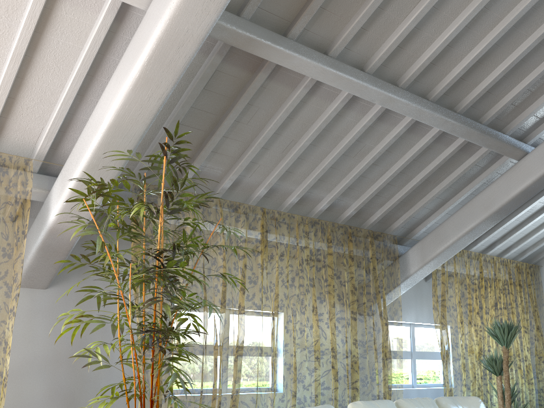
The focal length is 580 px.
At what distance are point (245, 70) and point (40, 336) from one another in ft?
9.78

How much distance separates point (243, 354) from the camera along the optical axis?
10175 millimetres

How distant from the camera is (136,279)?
3662mm

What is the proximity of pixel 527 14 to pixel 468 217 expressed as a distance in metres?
2.42

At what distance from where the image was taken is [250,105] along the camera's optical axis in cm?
494

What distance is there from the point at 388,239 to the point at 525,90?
6.68 meters

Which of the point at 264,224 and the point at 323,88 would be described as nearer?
the point at 323,88

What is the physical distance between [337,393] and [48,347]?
8.81 metres

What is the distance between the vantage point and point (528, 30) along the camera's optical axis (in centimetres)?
509

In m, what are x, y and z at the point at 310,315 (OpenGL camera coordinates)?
(0.73, -2.11, -10.81)

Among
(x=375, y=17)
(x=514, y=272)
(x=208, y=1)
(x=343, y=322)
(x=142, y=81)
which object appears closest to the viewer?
(x=208, y=1)

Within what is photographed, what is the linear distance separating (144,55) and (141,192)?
13.1m

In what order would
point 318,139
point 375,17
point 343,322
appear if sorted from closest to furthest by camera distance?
point 375,17 → point 318,139 → point 343,322

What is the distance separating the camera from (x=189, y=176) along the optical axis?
5349 mm

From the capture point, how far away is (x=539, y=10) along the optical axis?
4.94 metres

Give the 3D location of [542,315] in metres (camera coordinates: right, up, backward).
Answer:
(7.35, -3.03, -15.57)

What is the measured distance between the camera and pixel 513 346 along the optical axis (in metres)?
14.3

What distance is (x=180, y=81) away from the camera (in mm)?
4536

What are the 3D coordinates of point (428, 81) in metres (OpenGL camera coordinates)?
(1.42, 1.12, -5.27)

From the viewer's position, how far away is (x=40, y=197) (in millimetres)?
4772

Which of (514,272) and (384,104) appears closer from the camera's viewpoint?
(384,104)

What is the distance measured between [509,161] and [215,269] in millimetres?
5769

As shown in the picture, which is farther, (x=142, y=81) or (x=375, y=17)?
(x=375, y=17)
